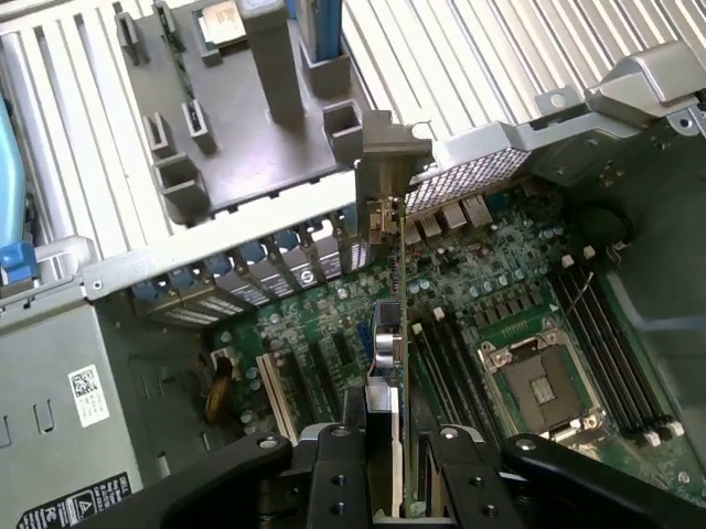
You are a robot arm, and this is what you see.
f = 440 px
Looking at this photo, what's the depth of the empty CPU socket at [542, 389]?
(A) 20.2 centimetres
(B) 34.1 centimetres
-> B
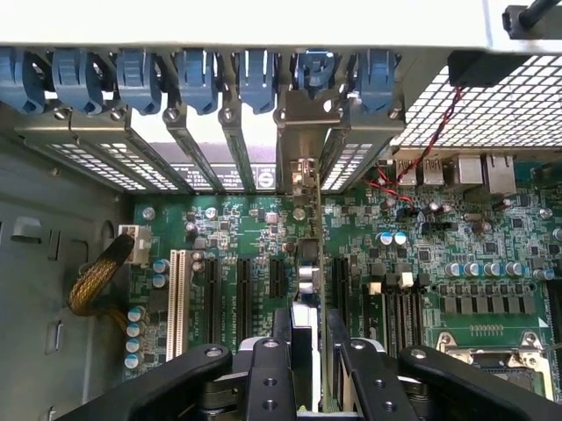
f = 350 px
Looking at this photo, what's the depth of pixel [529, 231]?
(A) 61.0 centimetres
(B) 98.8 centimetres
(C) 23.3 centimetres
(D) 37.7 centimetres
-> C
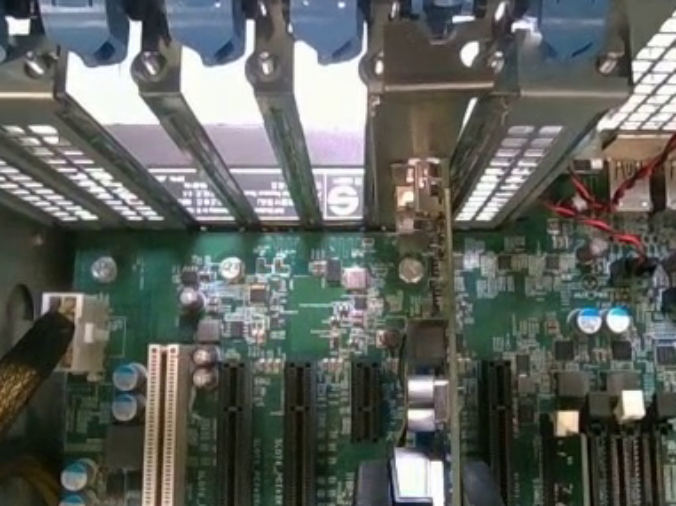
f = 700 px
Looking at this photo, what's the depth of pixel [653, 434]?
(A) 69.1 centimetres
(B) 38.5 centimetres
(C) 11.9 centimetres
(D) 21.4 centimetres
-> D
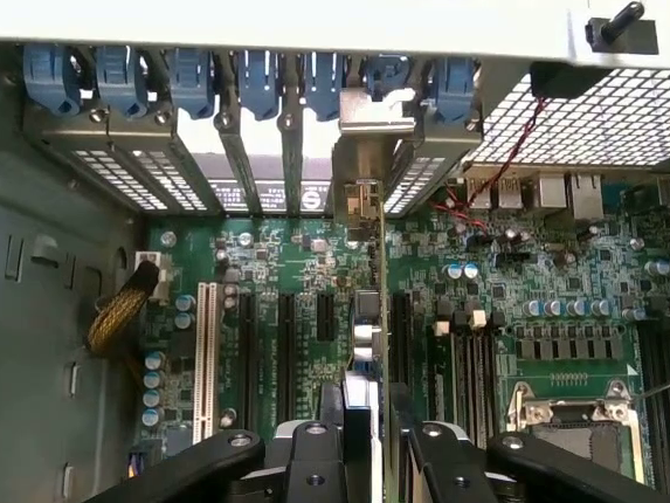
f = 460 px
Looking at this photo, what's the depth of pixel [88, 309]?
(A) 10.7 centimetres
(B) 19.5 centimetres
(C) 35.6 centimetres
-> B
